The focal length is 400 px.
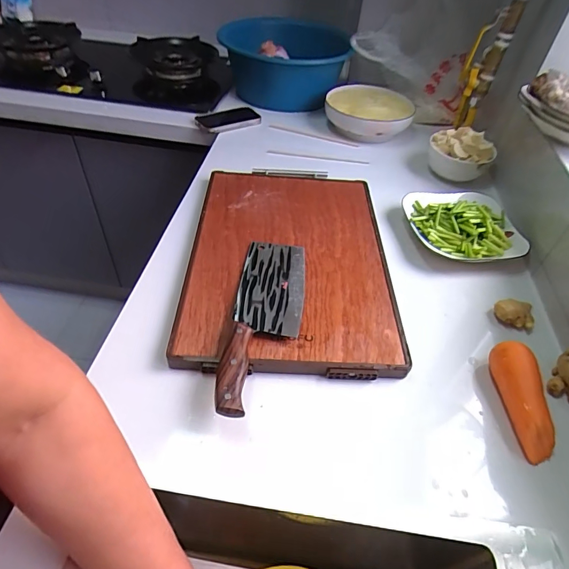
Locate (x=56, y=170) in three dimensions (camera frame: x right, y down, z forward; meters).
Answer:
(-0.654, -0.327, 1.144)

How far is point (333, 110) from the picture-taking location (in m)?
0.923

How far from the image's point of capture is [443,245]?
0.655 meters

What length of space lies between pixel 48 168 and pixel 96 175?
14.1 cm

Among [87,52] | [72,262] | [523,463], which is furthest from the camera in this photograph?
[72,262]

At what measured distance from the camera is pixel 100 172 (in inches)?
44.37

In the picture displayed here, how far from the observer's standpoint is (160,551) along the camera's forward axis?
310 mm

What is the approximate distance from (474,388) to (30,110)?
3.833 feet

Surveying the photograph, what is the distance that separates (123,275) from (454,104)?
1.146 m

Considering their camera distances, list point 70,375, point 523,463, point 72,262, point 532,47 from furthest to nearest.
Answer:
point 72,262, point 532,47, point 523,463, point 70,375

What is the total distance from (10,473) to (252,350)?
261mm

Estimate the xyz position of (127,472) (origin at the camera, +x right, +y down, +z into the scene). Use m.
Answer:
(-0.121, 0.145, 0.306)

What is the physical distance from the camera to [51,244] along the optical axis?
1367 mm

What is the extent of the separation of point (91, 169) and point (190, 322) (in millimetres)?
838

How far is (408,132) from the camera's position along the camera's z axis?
0.993 meters

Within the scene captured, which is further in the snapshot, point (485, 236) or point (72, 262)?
point (72, 262)

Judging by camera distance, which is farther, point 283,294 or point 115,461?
point 283,294

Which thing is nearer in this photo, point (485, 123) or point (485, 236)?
point (485, 236)

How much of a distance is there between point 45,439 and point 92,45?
4.313 feet

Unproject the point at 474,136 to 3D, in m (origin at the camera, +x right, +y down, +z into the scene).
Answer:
(0.377, -0.293, 0.788)

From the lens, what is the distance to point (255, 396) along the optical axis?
47.0cm

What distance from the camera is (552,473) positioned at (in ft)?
1.420

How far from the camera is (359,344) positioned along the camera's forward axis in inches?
19.91
